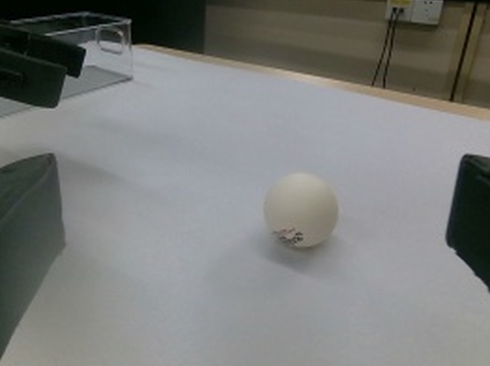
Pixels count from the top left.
Input: Before the grasp: does the ball fit within a 9.2 cm grip aperture?
a: No
b: Yes
Output: b
Input: Estimate how far from the lens the ball is.
a: 35 cm
b: 21 cm
Output: b
